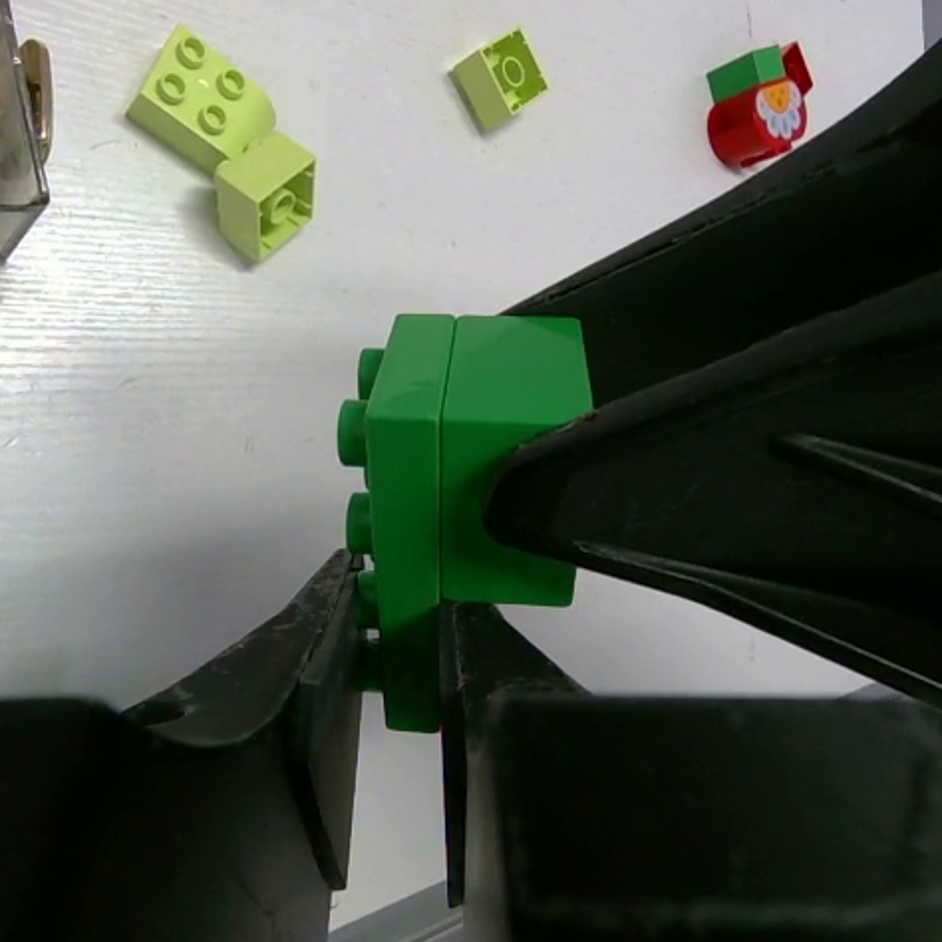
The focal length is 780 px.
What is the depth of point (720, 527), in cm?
9.5
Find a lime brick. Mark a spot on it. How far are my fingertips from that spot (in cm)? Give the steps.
Where the fingertips would meet: pixel (404, 572), depth ≈ 14.9 cm
Lime brick: pixel (197, 104), depth ≈ 27.1 cm
Forward = object depth - fingertip depth = 27.1 - 14.9 = 12.2 cm
Right of the fingertips ≈ -7.7 cm
Down from the fingertips ≈ -15.0 cm
Distance = √(forward² + right² + down²) = √(12.2² + (-7.7)² + (-15.0)²) = 20.8 cm
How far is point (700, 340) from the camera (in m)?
0.126
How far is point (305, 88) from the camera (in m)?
0.317
